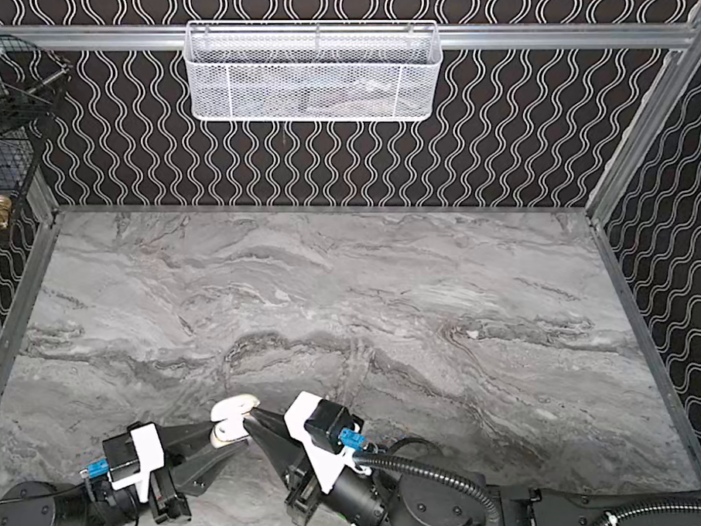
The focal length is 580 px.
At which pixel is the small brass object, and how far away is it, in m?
(1, 204), 0.834 m
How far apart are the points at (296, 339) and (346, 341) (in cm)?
8.8
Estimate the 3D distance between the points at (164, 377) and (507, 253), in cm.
70.9
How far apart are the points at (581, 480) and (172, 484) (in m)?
0.654
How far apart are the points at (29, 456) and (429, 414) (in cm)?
63.6
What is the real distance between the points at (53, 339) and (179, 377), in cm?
24.7
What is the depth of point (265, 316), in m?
1.063
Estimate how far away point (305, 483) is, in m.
0.527
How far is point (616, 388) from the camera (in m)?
0.971
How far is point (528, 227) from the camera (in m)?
1.197
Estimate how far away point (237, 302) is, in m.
1.080
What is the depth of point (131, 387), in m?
0.973
